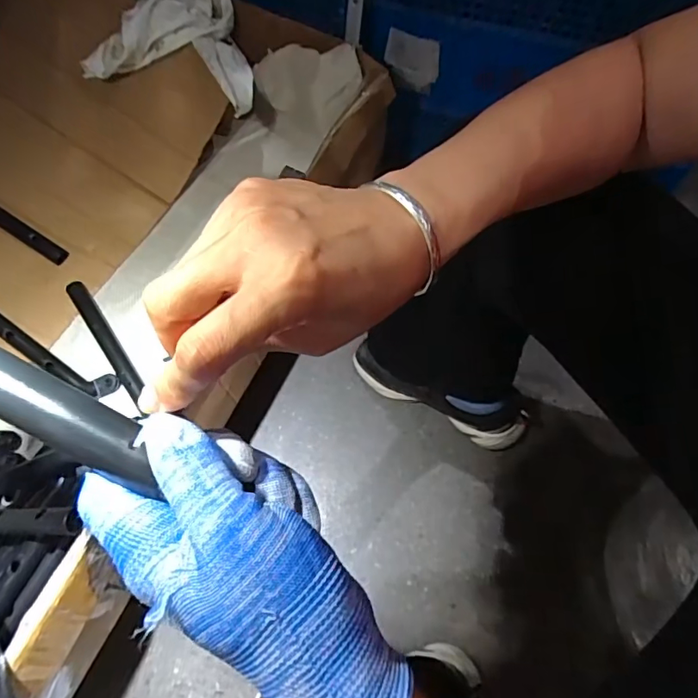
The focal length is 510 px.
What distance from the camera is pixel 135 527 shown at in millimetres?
179

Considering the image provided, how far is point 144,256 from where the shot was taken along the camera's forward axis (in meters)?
0.726

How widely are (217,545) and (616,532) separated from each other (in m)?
0.602

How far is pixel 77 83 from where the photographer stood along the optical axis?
2.339ft

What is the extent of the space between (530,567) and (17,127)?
952 mm

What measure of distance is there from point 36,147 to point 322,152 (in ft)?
1.448

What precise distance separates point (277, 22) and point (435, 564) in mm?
810

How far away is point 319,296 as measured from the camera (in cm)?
17.5

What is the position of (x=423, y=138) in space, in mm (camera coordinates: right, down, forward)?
(137, -392, 921)

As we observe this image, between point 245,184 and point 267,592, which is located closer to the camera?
point 267,592

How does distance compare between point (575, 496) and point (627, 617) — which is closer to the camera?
point (627, 617)

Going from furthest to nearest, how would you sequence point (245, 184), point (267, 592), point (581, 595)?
point (581, 595) → point (245, 184) → point (267, 592)

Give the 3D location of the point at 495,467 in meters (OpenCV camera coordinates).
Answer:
(0.209, 0.168, 0.750)

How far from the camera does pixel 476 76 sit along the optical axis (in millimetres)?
784

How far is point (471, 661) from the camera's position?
2.081ft

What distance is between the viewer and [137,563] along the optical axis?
6.80 inches

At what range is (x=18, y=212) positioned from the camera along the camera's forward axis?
0.698 m

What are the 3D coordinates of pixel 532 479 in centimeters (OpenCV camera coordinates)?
(25.6, 18.1, 73.6)

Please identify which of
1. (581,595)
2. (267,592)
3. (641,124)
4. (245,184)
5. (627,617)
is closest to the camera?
(267,592)

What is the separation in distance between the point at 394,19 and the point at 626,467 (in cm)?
74.4

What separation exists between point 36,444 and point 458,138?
61.1 centimetres

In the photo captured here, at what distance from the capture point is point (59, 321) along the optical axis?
2.164 ft
